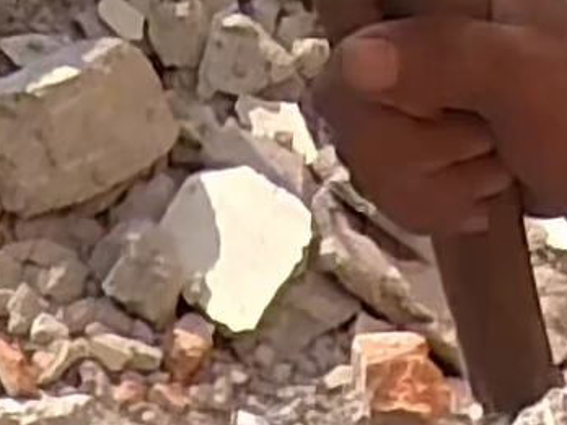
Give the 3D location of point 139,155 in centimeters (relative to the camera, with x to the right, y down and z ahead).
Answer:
(-13.5, -5.3, 106.2)

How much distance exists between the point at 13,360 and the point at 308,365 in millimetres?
247

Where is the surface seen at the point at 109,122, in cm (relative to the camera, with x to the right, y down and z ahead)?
(-15.7, -8.1, 102.6)

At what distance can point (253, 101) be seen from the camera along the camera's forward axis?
46.49 inches

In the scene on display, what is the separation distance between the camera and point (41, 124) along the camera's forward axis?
995 millimetres

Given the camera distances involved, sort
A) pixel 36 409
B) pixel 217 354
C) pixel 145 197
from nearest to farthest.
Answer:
pixel 36 409 < pixel 217 354 < pixel 145 197

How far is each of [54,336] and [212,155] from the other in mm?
266

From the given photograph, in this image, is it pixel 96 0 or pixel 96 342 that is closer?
pixel 96 342

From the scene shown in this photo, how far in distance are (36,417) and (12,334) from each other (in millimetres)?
96

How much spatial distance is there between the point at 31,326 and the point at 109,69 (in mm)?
247

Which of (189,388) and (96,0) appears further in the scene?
(96,0)

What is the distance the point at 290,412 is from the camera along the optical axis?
931mm

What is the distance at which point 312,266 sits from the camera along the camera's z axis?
3.303 ft

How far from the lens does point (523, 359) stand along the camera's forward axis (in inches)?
16.29

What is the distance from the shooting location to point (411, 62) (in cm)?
29.4

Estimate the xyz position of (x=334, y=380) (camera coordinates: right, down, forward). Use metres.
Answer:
(0.043, 0.141, 0.967)

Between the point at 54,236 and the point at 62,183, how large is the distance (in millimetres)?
50

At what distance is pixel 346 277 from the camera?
1016 mm

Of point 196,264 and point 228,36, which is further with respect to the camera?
point 228,36

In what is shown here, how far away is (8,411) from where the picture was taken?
85.8 cm

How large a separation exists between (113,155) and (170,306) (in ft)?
0.571

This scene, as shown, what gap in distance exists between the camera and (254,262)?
990mm

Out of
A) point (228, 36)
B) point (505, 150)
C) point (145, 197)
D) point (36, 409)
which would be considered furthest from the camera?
point (228, 36)
